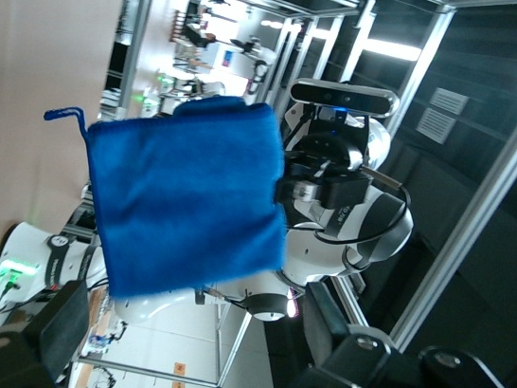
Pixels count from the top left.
tool tip to the cloth at pixel 188,216, distance please
Give it in m. Round it. Number only.
Answer:
0.08
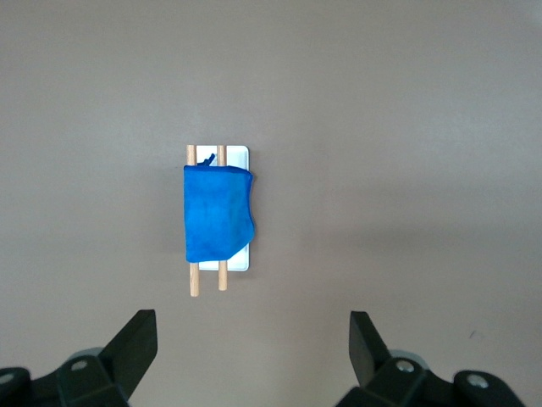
tool tip to the cloth at pixel 218,225, distance please
Give it in m. Round it. Number only.
Answer:
0.37
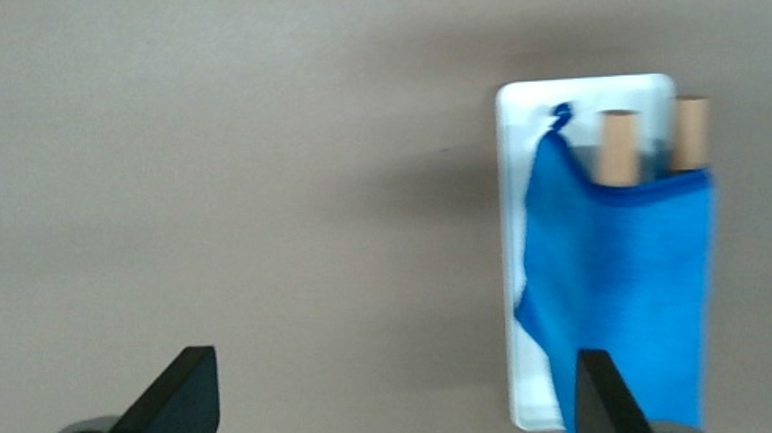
tool tip to the white tray at pixel 526,104, distance please
Give it in m. Round it. Number only.
Answer:
0.25
